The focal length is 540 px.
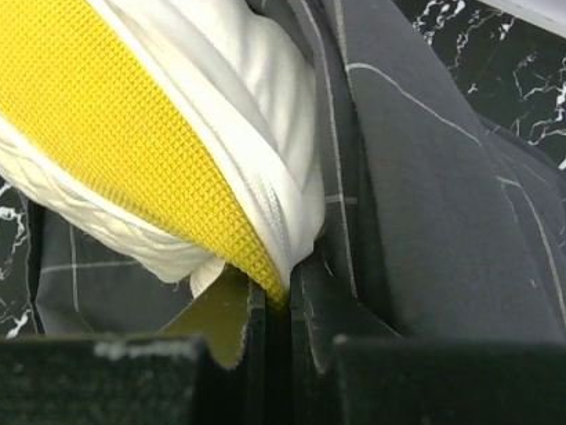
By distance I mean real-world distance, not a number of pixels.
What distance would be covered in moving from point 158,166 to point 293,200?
0.093 ft

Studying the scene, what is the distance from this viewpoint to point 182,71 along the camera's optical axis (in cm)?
11.1

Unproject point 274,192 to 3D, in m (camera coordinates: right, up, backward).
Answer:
(-0.002, 0.004, -0.110)

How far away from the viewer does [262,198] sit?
0.11m

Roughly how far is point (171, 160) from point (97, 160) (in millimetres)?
16

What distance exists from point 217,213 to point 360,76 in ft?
0.17

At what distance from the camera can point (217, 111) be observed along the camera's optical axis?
0.362 feet

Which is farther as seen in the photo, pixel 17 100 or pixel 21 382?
pixel 17 100

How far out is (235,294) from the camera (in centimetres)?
10.1

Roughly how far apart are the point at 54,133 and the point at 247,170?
0.136 feet

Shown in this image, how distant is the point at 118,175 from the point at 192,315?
3.6 cm

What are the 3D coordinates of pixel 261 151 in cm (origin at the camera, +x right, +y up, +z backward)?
(-0.4, 1.3, -11.2)

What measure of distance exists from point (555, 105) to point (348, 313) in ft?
2.03

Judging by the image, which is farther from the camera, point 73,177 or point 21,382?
point 73,177

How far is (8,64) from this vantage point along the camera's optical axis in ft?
0.36

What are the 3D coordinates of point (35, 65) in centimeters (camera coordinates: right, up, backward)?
(-5.2, 3.1, -11.1)

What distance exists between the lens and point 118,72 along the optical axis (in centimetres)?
11.0

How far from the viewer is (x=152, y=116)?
11.0 centimetres

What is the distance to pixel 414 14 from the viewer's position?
0.67m

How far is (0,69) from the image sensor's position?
11.2cm
